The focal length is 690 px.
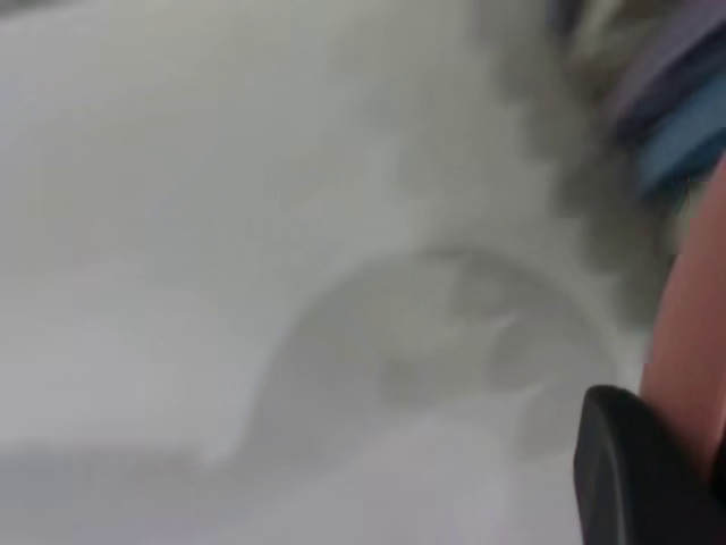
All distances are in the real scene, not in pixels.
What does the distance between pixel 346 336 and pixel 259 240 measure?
0.055 m

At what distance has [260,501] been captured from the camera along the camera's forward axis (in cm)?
26.2

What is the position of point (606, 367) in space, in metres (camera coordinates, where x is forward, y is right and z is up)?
(0.355, 0.120, -0.044)

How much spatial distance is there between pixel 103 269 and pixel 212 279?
4.0 cm

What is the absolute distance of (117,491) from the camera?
247mm

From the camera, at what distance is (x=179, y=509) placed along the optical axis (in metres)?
0.252

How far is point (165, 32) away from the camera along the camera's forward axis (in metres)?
0.289

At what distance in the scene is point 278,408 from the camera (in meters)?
0.275

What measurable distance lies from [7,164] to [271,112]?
0.340 feet

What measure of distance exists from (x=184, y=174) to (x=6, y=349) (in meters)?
0.092

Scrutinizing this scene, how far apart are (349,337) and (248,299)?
0.151 ft

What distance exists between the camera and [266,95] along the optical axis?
0.977ft

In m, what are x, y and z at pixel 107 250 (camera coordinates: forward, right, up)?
(0.267, -0.100, 0.011)

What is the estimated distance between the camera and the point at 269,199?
291 millimetres

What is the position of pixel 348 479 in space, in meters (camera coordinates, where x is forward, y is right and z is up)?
(0.277, -0.008, -0.080)

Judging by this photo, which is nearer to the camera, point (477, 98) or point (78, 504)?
point (78, 504)

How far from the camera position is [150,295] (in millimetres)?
268

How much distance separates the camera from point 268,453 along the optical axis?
0.881 ft

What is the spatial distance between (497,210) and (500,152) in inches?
1.17
